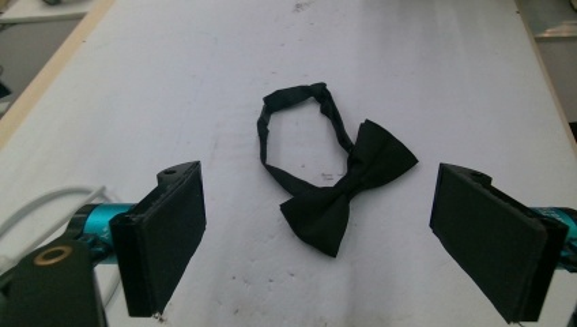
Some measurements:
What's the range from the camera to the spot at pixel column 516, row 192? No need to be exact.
roughly 0.19 m
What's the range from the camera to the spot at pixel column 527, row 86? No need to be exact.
roughly 0.23 m
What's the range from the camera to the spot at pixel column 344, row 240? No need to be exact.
roughly 0.20 m
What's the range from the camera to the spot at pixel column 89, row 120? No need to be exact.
roughly 0.31 m
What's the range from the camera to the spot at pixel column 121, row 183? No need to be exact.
roughly 0.26 m
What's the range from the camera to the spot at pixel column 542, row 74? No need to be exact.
roughly 0.24 m
